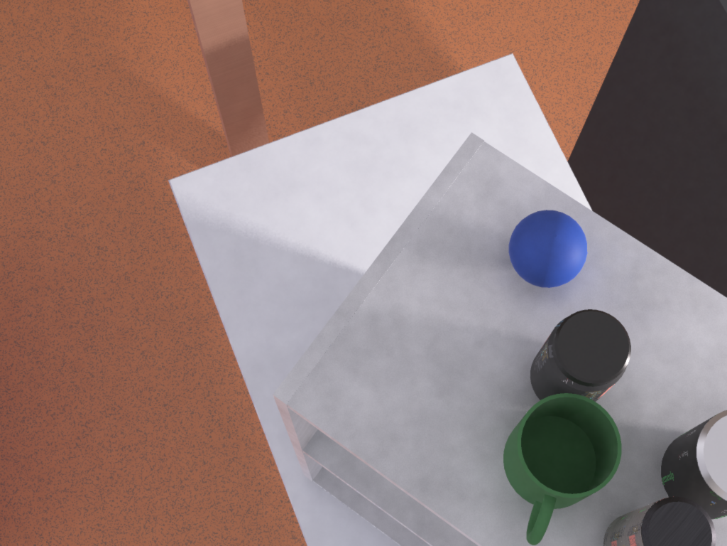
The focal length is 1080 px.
Using depth, how far is the jar at (581, 356) from pixel (104, 101)? (in metres) Round it.

approx. 2.0 m

What's the camera's distance to the ball at (548, 249)? (in metres) Round it.

approx. 0.9 m

Which of pixel (483, 40) and the mug at (561, 456) is at the front, depth-wise?

the mug at (561, 456)

Estimate how far from the lens the jar at (581, 356) is. (in metres) Round it.

approx. 0.8 m

Tell me how far into the scene pixel (389, 244) sits, measured from the camera. (in metres) Round it.

approx. 1.0 m

Length of the straight line joining the ball at (548, 249) and pixel (276, 479)? (in metres) Round it.

approx. 1.5 m

